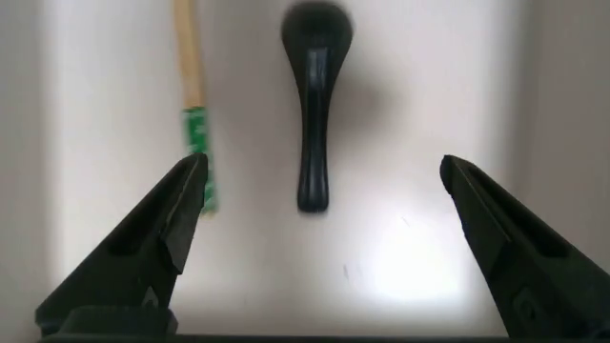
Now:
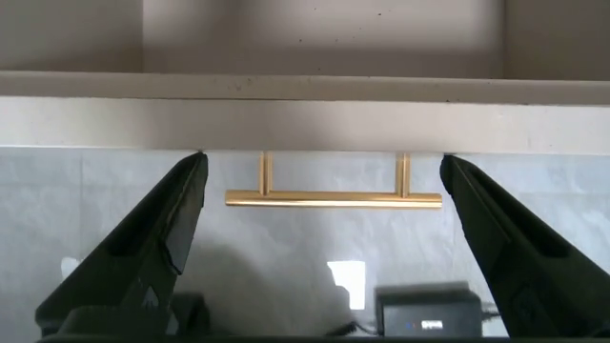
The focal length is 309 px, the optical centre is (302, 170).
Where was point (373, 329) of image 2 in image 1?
out of view
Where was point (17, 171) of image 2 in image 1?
out of view
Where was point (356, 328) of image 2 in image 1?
out of view
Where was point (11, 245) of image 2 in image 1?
out of view
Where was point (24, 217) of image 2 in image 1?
out of view
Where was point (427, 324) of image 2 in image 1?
out of view
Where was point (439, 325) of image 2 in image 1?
out of view
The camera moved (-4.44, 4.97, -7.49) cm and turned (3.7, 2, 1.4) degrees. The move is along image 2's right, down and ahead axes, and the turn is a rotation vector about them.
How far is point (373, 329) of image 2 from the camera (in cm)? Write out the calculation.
Match in image 1: out of view, so can't triangulate
Depth ≈ 65.1 cm
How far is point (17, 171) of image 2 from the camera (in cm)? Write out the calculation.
Match in image 1: out of view, so can't triangulate
Depth ≈ 67.1 cm
